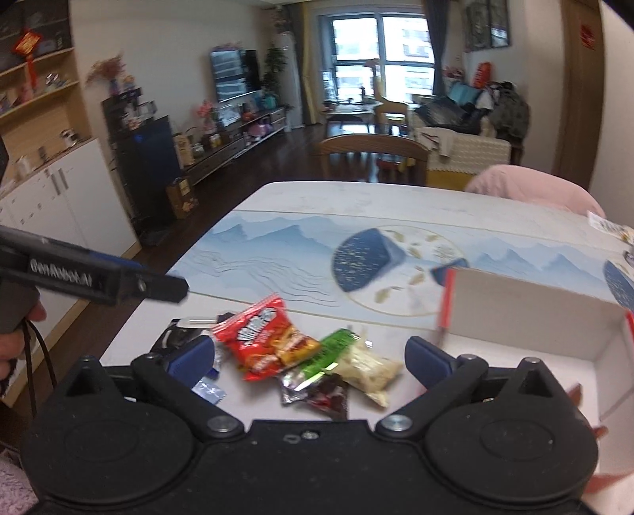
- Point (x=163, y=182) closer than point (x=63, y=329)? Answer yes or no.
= No
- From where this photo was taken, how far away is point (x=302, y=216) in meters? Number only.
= 0.66
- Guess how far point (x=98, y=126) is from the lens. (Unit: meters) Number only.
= 1.71
